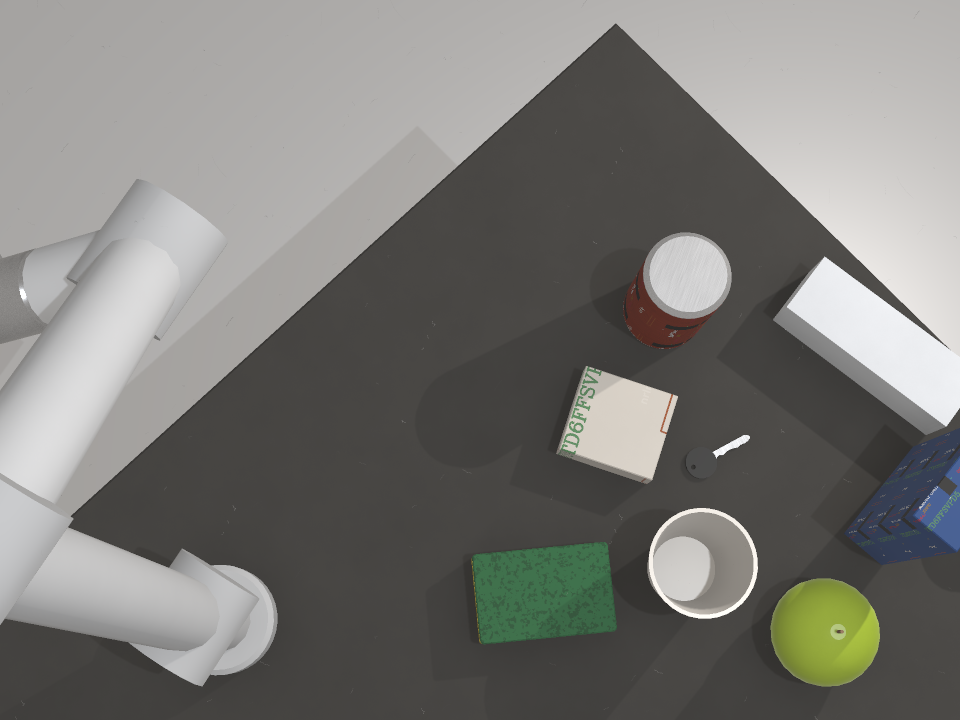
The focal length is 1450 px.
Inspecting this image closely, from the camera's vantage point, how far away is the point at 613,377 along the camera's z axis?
114.8 centimetres

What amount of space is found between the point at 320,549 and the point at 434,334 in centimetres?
19.6

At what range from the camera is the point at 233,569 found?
1106 mm

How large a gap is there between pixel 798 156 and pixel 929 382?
39.73 inches

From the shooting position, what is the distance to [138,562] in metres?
0.788

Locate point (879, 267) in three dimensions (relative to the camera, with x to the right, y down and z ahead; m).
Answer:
(0.569, -0.132, 2.065)

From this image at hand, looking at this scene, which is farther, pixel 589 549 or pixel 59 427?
pixel 589 549

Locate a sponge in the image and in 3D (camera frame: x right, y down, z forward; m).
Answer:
(543, 593), at (0.049, 0.180, 1.118)

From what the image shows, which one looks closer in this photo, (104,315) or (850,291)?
(104,315)

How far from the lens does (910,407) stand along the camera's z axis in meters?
1.149

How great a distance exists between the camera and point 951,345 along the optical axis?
6.714ft

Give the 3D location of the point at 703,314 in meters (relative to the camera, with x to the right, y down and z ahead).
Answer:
(0.165, -0.034, 1.069)

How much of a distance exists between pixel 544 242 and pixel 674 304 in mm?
169

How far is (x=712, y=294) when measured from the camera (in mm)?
1069

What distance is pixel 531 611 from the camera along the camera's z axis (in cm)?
111.5

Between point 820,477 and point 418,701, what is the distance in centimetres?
36.7

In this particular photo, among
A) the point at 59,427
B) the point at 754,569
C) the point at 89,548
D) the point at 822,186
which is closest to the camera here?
the point at 59,427

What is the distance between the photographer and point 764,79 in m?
2.113
